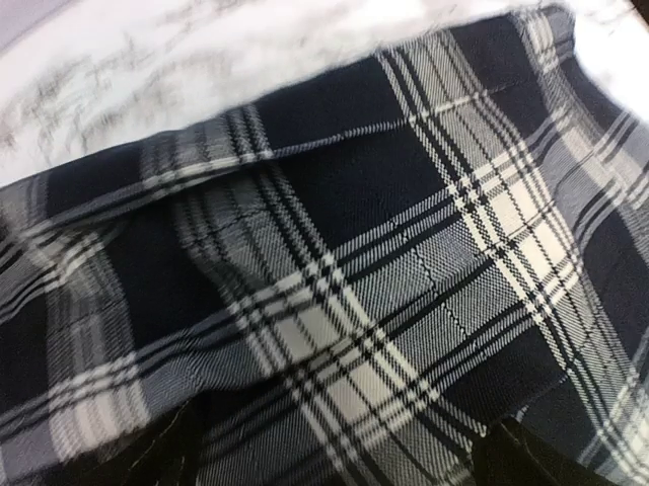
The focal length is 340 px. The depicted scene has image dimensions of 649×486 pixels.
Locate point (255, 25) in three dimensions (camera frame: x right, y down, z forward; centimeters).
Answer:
(-3.7, -10.8, 13.8)

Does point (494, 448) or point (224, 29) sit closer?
point (494, 448)

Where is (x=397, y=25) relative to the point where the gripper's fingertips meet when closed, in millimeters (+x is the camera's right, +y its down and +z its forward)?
(31, -163, 48)

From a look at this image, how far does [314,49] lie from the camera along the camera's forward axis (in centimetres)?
13.8

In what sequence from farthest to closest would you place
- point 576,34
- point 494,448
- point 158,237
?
point 576,34
point 158,237
point 494,448

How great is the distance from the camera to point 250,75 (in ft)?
0.44

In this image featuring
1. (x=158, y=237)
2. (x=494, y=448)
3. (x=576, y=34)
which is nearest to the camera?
(x=494, y=448)

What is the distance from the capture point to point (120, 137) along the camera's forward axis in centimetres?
13.0

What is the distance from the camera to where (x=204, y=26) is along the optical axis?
13.7 cm

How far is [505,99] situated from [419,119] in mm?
50

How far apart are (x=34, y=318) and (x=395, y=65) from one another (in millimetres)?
202

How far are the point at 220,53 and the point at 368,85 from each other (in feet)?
0.23

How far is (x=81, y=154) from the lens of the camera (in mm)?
128

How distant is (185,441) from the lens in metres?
0.08

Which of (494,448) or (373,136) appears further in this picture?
(373,136)

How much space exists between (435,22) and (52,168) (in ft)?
0.67

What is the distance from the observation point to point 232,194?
5.00 inches

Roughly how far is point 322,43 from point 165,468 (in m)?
0.17

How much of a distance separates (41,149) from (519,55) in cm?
25.7

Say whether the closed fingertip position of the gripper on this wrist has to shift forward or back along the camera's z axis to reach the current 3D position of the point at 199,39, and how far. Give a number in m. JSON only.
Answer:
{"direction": "forward", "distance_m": 0.043}

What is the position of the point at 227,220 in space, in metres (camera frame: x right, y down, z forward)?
(-0.039, -0.011, 0.125)

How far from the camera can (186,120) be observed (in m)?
0.13

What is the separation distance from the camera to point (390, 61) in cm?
13.9

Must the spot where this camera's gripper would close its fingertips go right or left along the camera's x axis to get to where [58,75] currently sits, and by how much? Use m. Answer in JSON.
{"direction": "left", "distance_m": 0.153}

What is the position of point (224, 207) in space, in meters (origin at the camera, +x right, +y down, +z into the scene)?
(-0.041, -0.016, 0.126)

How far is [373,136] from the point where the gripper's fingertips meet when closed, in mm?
109
